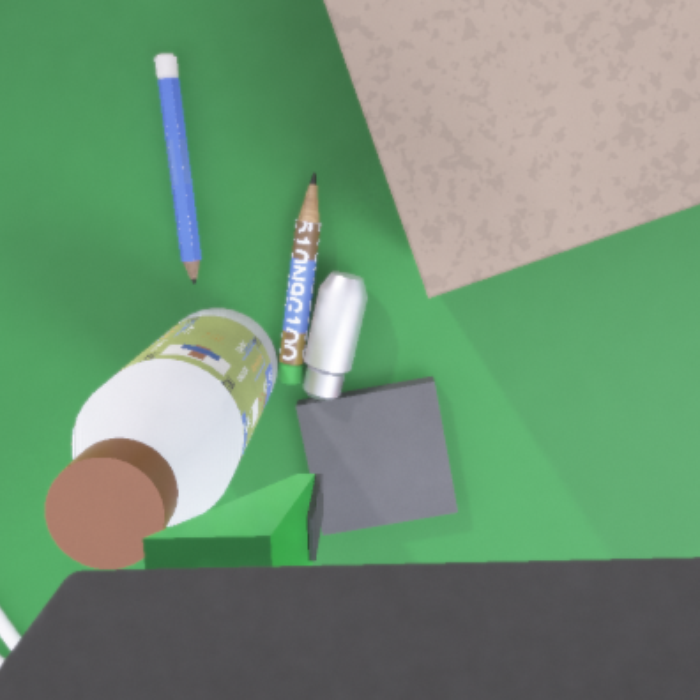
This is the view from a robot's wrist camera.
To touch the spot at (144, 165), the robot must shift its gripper 0.135 m to the left, 0.058 m up and 0.174 m forward.
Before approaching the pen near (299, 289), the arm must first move 0.070 m to the left and 0.008 m up.
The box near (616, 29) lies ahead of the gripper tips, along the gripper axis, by 0.081 m.
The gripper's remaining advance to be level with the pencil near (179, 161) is 0.166 m.
